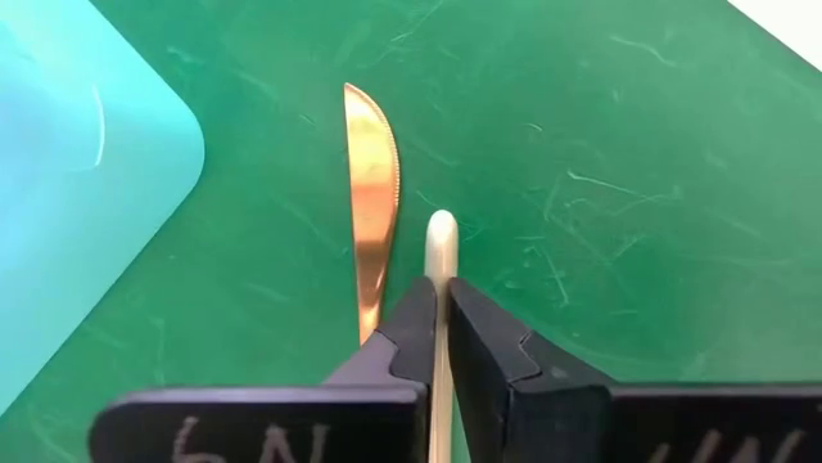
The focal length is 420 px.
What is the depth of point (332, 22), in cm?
9.6
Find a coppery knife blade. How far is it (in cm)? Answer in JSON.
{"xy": [373, 193], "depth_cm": 9.5}
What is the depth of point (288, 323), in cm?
10.1
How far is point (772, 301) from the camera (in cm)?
9.0
